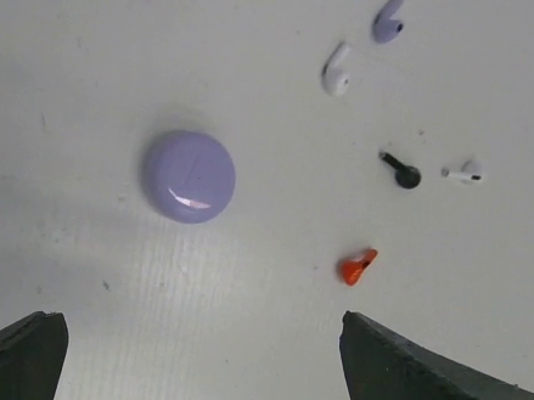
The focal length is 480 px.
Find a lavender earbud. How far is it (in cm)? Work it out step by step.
Pixel: (386, 29)
Endpoints: (388, 1), (388, 41)
Span in the image = 41 − 1 = 40 px
Actual span ≈ 2.6 cm
Depth = focal length × actual span / span in the image = 480 × 2.6 / 40 = 31.2 cm
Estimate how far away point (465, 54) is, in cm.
33.0
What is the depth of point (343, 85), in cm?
29.0
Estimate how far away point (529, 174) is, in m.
0.37
